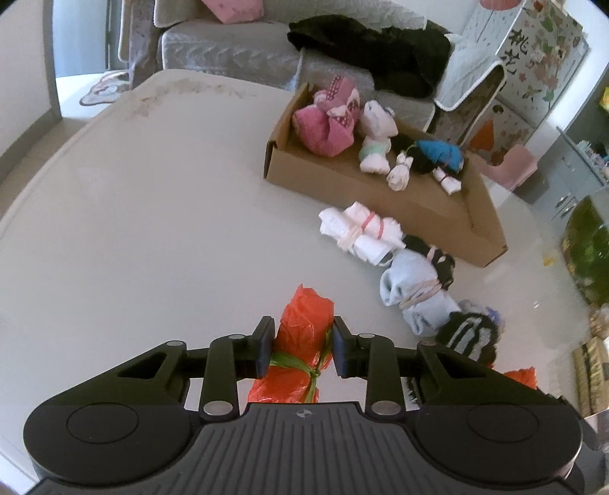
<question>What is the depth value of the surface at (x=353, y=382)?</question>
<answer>Close to 213 millimeters.</answer>
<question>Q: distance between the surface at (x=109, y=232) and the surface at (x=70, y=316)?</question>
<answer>approx 88 millimeters</answer>
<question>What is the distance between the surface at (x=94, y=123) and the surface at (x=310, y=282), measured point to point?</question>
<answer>It comes to 382 millimeters.</answer>
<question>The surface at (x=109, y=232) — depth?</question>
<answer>Looks like 223 millimeters.</answer>
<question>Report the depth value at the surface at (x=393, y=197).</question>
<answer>289 millimeters or so.</answer>
